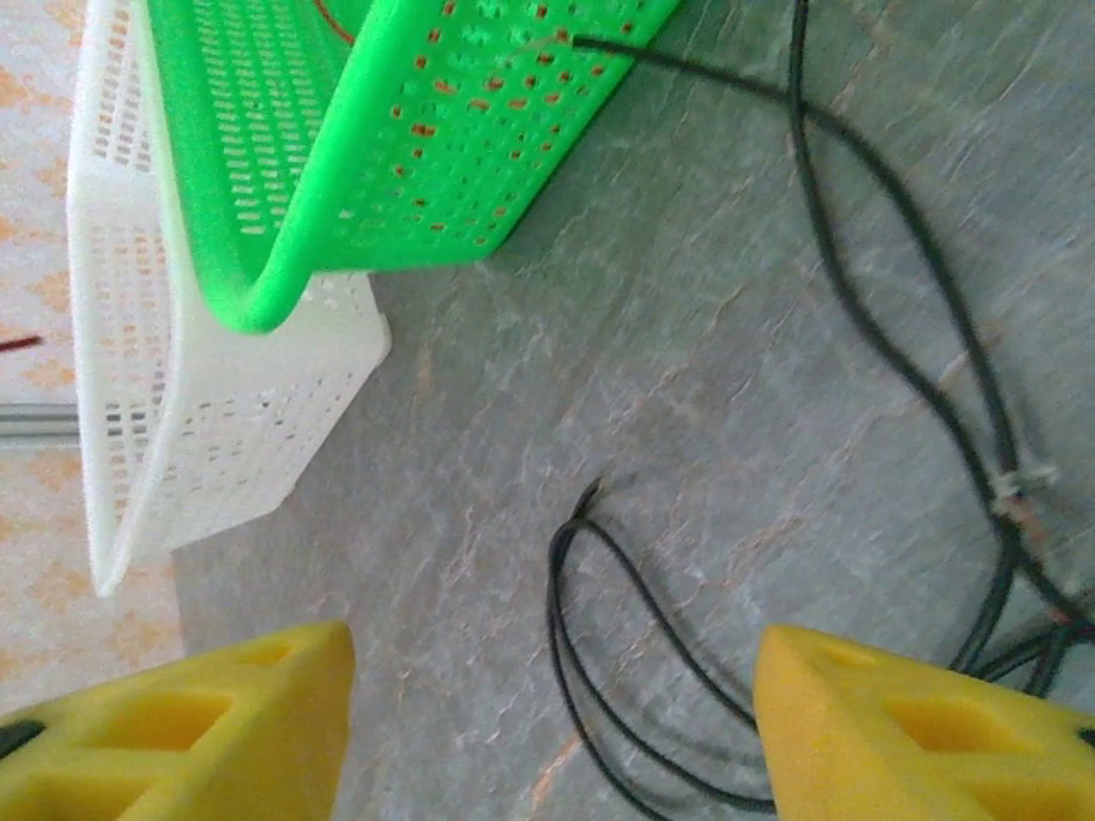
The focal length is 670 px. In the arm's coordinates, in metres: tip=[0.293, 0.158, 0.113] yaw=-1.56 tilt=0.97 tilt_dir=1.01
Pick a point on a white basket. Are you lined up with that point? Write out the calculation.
White basket: at (207, 418)
Where the gripper would land if it went straight down: (882, 558)
Gap right in the picture: about -0.220 m
Gap up in the picture: about 0.032 m
Picture right, in the arm's axes = (cos(yaw), sin(yaw)) = (cos(-1.56), sin(-1.56)) = (0.011, -1.000)
Picture up, in the arm's axes = (-sin(yaw), cos(yaw)) = (1.000, 0.011)
Move = gap right * picture right + gap up * picture up = -0.220 * (0.011, -1.000) + 0.032 * (1.000, 0.011) = (0.030, 0.220) m
Goal = tip + move = (0.293, 0.158) + (0.030, 0.220) = (0.323, 0.378) m
Distance to move = sqrt(0.030^2 + 0.220^2) = 0.222 m
Lined up (within 0.02 m)? 0.222 >= 0.02, so no
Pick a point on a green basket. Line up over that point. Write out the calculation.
Green basket: at (397, 149)
Where the gripper would land if it went straight down: (882, 558)
Gap right in the picture: about -0.083 m
Gap up in the picture: about 0.102 m
Picture right, in the arm's axes = (cos(yaw), sin(yaw)) = (cos(-1.56), sin(-1.56)) = (0.011, -1.000)
Picture up, in the arm's axes = (-sin(yaw), cos(yaw)) = (1.000, 0.011)
Move = gap right * picture right + gap up * picture up = -0.083 * (0.011, -1.000) + 0.102 * (1.000, 0.011) = (0.101, 0.084) m
Goal = tip + move = (0.293, 0.158) + (0.101, 0.084) = (0.394, 0.242) m
Distance to move = sqrt(0.101^2 + 0.084^2) = 0.131 m
Lined up already (within 0.02 m)? 0.131 >= 0.02, so no
